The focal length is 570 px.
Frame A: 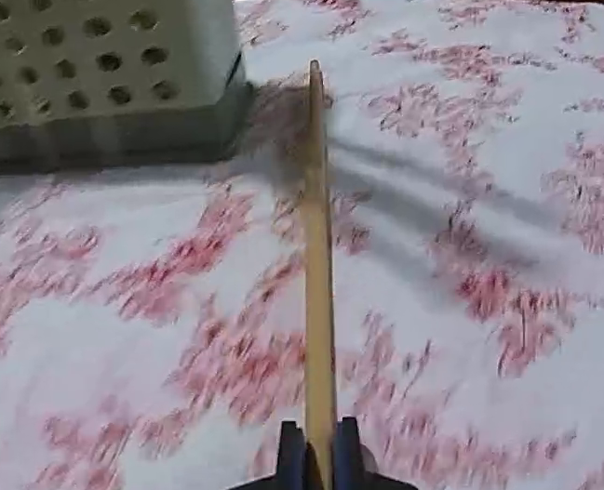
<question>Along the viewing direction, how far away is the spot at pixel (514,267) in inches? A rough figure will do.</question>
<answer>6 inches</answer>
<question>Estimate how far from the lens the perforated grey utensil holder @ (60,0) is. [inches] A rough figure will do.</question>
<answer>7 inches</answer>
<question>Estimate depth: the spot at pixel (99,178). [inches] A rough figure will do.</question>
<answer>8 inches</answer>
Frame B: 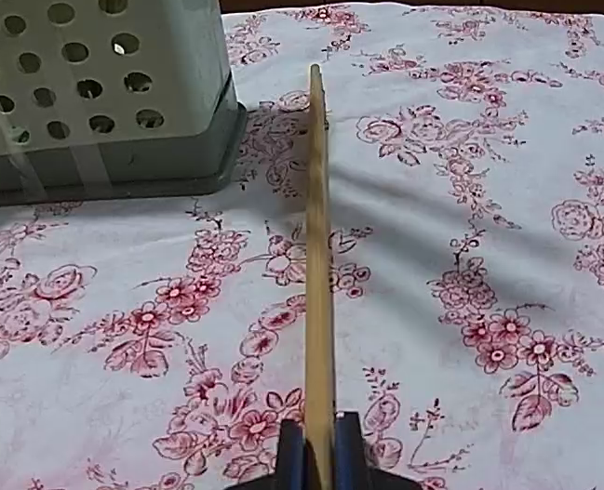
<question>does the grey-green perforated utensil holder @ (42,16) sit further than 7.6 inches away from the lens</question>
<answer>No</answer>
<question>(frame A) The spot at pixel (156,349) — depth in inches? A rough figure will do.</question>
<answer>6 inches</answer>
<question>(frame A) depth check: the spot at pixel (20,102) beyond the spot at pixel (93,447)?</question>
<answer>Yes</answer>
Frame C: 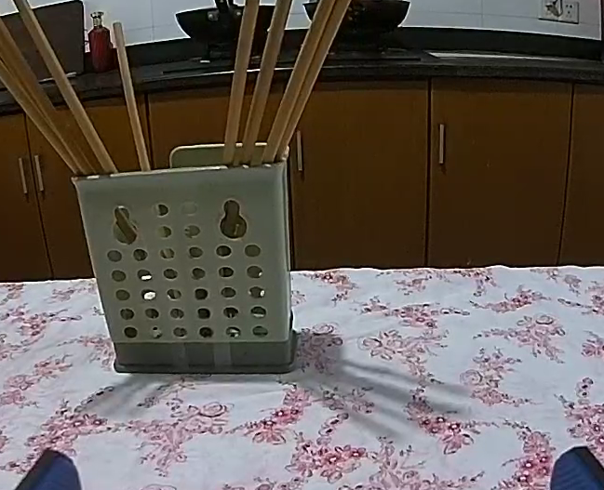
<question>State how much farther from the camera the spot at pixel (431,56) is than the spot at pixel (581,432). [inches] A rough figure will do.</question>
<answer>55 inches</answer>
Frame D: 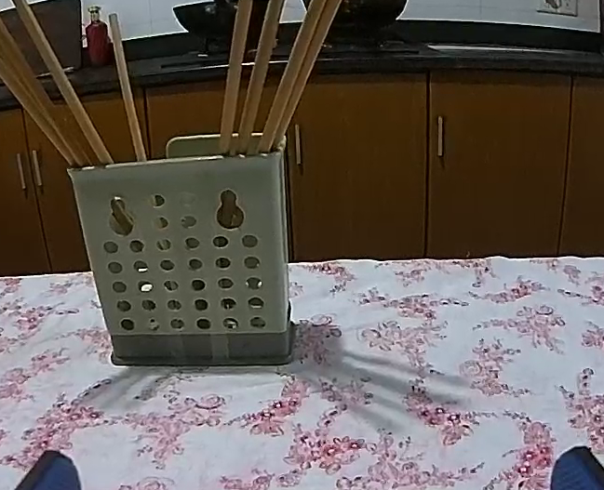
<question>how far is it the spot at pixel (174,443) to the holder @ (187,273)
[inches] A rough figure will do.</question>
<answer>4 inches</answer>
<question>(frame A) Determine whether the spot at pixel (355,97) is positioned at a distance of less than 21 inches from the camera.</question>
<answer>Yes</answer>
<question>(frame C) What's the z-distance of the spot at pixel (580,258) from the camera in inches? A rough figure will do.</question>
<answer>63 inches</answer>
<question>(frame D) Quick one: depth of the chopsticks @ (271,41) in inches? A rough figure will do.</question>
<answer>11 inches</answer>
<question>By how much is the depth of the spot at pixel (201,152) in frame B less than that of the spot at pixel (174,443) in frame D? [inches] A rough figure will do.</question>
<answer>4 inches</answer>
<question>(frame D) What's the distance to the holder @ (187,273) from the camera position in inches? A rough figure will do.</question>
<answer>14 inches</answer>
